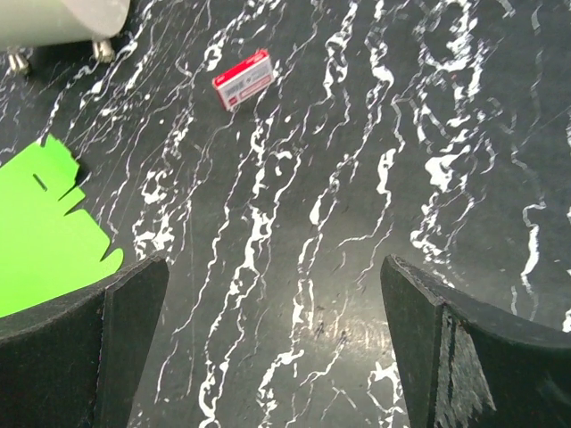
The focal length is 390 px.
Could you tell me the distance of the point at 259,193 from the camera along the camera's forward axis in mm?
408

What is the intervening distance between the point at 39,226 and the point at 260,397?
313 mm

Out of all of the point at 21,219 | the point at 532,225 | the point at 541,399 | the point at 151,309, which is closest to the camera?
the point at 541,399

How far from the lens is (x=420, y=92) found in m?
0.426

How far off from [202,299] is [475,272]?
0.251 m

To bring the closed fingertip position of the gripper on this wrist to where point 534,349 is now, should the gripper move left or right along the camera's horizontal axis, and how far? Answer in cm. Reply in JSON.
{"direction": "right", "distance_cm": 4.3}

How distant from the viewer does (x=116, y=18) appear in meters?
0.503

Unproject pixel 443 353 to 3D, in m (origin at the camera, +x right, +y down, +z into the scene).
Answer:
(0.037, 0.033, 0.089)

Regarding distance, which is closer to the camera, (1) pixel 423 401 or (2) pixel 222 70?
(1) pixel 423 401

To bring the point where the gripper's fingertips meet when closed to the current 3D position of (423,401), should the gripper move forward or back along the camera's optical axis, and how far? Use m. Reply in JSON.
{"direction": "back", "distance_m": 0.046}

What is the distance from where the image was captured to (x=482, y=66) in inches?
16.79

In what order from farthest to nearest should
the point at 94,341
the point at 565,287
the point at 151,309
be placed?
the point at 565,287, the point at 151,309, the point at 94,341

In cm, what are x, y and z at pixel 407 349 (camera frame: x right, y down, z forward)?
(3.7, 4.2, 11.7)

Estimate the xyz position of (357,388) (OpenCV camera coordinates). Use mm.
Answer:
(59, 144, 316)

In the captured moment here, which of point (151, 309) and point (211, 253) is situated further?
point (211, 253)

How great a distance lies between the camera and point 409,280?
0.113m

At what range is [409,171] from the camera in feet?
1.274

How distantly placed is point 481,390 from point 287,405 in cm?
28.0

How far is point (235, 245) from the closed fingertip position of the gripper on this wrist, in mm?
243

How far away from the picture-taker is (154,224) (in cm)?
41.3

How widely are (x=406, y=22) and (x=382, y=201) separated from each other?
24.6 cm

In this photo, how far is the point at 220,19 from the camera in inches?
20.88

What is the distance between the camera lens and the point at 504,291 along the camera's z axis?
12.91 inches

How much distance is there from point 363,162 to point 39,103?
437 mm

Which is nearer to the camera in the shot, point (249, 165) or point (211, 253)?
point (211, 253)

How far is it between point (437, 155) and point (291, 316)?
21.8cm

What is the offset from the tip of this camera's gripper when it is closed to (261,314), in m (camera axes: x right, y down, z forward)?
(-0.016, 0.073, 0.205)
